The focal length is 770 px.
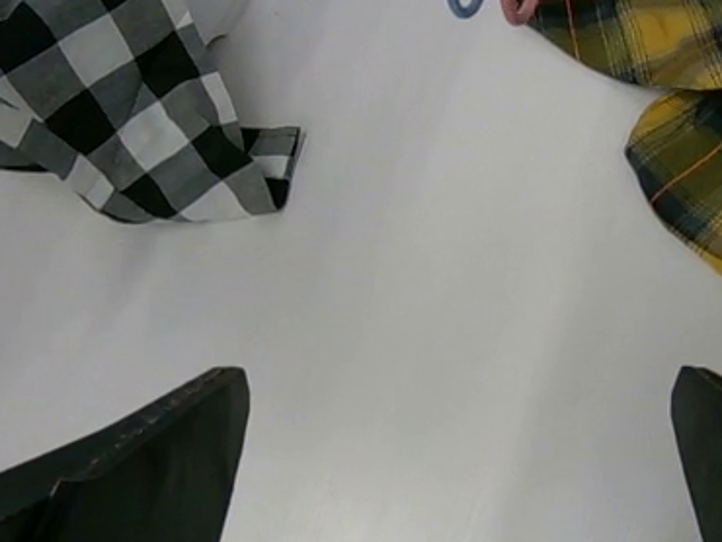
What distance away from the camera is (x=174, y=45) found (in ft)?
1.822

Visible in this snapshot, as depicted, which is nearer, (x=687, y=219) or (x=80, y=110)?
(x=687, y=219)

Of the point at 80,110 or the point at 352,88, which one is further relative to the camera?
the point at 352,88

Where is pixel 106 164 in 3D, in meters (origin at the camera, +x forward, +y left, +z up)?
(0.554, 0.173, 0.073)

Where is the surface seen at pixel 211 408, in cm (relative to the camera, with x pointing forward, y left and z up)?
(13.6, 2.5, -2.4)

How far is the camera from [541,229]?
1.665ft

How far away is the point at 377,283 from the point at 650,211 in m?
0.191

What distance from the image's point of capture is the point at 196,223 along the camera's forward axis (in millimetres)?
608

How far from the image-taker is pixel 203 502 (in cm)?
13.2

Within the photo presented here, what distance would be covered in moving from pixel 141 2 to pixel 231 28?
6.01 inches

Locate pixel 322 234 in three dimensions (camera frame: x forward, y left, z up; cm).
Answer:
(56.5, 2.6, 2.6)

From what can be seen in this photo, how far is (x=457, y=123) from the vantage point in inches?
22.18

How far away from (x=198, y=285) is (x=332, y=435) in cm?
16.2

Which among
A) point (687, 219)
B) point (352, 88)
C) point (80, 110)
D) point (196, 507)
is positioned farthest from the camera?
point (352, 88)

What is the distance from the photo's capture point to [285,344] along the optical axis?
0.540 m

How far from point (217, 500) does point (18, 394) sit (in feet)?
1.693

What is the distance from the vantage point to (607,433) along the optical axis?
0.442m

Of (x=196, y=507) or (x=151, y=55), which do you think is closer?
(x=196, y=507)

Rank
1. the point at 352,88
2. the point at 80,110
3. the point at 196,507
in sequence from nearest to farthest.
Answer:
the point at 196,507 → the point at 80,110 → the point at 352,88

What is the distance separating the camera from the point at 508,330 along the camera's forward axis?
48.8cm

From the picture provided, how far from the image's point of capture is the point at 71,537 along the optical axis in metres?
0.090

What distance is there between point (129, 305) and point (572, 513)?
35.7 centimetres
